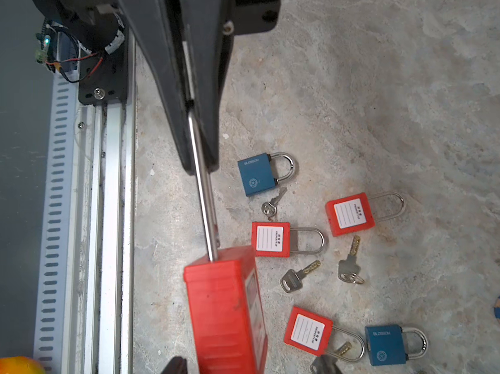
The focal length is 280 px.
What 3D move in camera directions (left/right, up/down, forward/back) takes the blue lock located at (383, 337) to the position of the padlock located at (259, 180)? 13.2 cm to the left, 16.3 cm up and 4.5 cm forward.
Left or right: which way does the small key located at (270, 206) travel to reach the blue lock in this shot? Right.
Tell me whether the blue lock needs to go down or up in the image to reach the small key. Up.
Considering only width, is the padlock narrow enough to pass between fingers opened to 2 cm? No.
